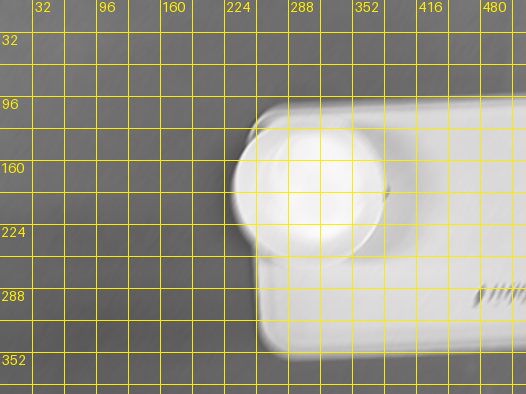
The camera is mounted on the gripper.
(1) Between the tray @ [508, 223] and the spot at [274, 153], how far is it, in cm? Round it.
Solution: around 21 cm
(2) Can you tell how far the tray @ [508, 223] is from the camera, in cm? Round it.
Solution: around 60 cm
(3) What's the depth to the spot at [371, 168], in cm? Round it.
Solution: around 57 cm
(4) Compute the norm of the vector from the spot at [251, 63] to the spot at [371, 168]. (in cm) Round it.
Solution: around 14 cm
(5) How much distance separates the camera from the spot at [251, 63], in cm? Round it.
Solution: around 61 cm
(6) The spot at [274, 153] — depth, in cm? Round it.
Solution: around 59 cm
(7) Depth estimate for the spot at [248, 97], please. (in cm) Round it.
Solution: around 62 cm
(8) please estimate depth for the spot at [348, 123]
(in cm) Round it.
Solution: around 61 cm
